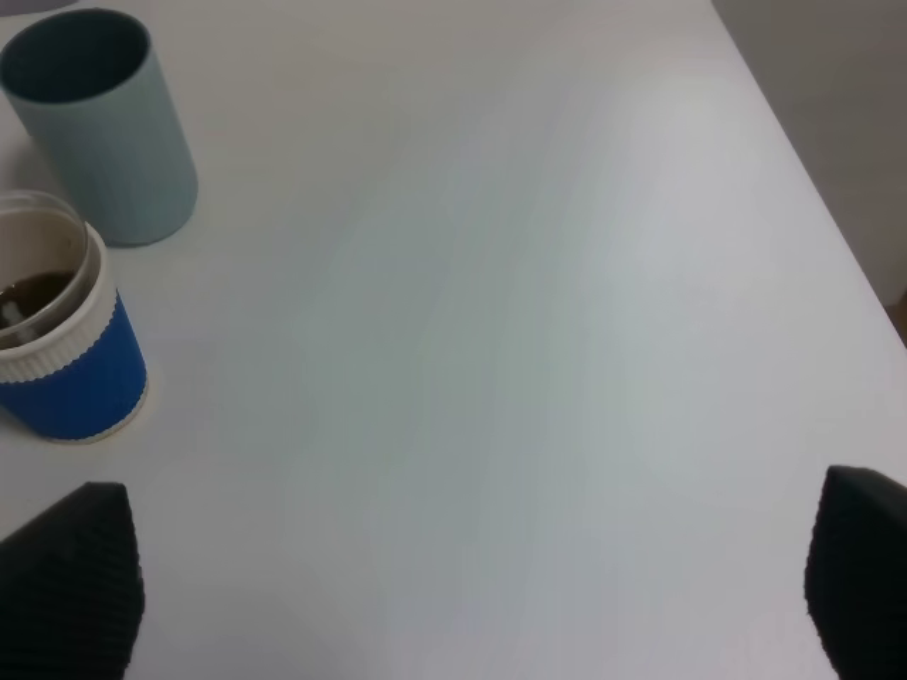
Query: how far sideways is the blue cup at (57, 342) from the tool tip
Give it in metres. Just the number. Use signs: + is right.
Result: -0.150
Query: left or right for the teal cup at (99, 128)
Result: left
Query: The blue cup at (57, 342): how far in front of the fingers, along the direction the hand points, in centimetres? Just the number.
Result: 19.9
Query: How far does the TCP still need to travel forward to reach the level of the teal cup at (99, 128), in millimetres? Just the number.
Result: 297
